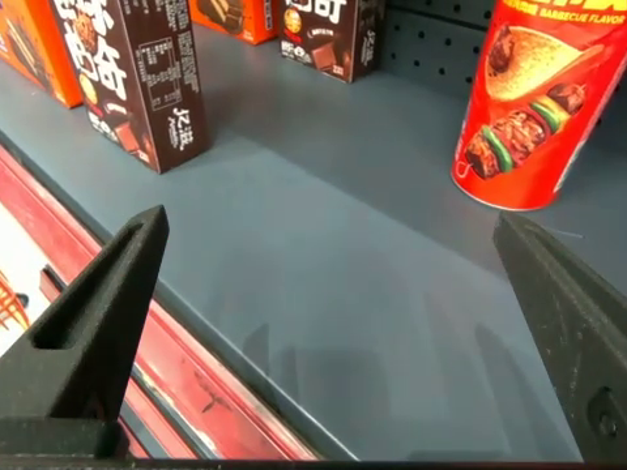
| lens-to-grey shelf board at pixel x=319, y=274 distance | 254 millimetres |
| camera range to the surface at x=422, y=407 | 192 millimetres |
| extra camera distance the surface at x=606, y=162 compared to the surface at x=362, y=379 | 112 millimetres |
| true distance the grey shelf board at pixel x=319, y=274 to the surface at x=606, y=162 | 234 millimetres |
